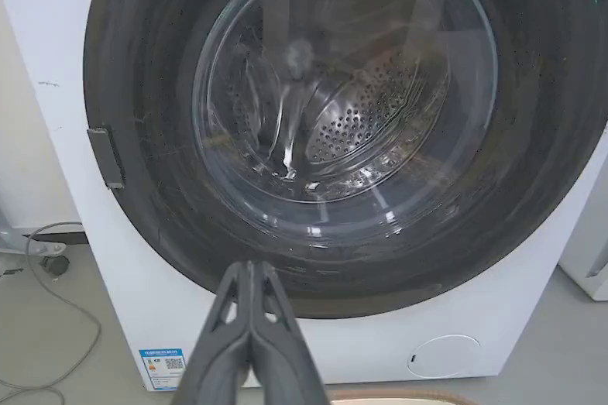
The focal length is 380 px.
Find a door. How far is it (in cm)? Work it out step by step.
Location: (139, 98)
Opposite edges: (94, 150), (592, 150)
Apparent size = 592 - 94 = 498 px
Actual size ~ 47.9 cm
Distance from the camera = focal length * actual size / apparent size = 380 * 47.9 / 498 = 36.6 cm
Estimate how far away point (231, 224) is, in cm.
45.5
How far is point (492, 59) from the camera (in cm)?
35.7
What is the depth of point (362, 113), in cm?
42.7
